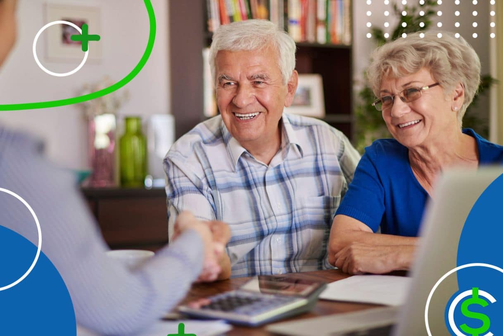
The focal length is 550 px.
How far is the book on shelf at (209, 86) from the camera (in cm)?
275.6
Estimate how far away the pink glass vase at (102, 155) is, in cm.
256.1
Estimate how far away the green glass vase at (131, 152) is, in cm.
253.9
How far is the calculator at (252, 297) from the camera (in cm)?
75.6
